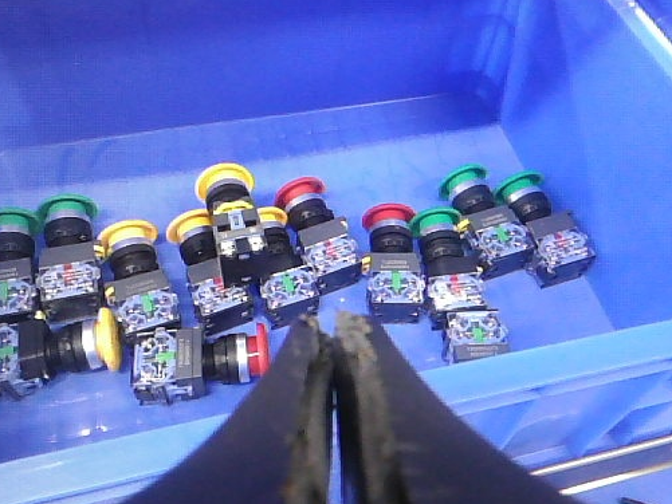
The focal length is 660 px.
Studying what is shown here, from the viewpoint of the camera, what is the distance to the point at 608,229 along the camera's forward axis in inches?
16.87

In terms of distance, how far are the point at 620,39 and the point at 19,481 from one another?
372 mm

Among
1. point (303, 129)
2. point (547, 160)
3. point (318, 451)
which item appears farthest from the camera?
point (303, 129)

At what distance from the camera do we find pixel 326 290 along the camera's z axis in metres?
0.442

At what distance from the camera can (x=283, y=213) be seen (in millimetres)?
451

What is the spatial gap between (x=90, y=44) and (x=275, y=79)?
13.6cm

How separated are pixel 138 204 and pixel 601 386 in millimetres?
333

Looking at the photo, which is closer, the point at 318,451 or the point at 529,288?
the point at 318,451

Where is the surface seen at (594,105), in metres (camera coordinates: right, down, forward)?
(0.165, -0.094, 0.417)

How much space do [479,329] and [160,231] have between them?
0.229 m

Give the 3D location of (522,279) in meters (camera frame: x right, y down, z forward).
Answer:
(0.129, 0.019, 0.459)

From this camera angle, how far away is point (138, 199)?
0.482 metres

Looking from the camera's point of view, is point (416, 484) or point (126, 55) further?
point (126, 55)

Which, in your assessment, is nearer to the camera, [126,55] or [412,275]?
[412,275]

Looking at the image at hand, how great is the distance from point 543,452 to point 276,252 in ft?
0.651

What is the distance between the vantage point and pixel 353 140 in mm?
529

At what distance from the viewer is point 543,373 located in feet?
0.818

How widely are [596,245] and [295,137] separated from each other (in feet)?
0.785

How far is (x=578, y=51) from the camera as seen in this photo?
42.3 centimetres

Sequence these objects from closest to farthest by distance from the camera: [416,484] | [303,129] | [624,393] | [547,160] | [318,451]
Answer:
[416,484] → [318,451] → [624,393] → [547,160] → [303,129]

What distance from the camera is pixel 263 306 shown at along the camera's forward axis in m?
0.423

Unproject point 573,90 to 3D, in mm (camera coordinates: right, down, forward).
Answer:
(159, -108, 437)

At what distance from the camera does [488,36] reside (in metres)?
0.515
